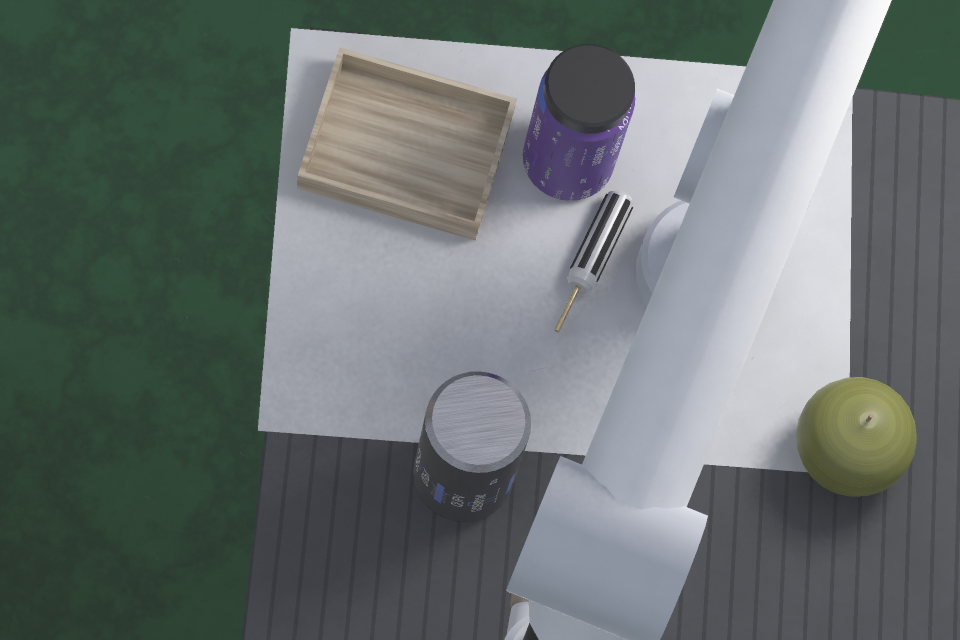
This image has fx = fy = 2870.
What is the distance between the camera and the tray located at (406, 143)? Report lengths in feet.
6.4

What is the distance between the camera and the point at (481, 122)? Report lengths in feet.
6.5

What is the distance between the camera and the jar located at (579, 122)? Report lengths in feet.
6.0

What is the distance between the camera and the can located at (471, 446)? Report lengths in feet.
5.8

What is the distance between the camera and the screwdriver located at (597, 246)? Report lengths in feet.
6.3

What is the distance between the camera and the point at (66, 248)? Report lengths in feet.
9.3

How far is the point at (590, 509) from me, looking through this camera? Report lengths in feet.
4.5

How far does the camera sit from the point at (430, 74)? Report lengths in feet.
6.4

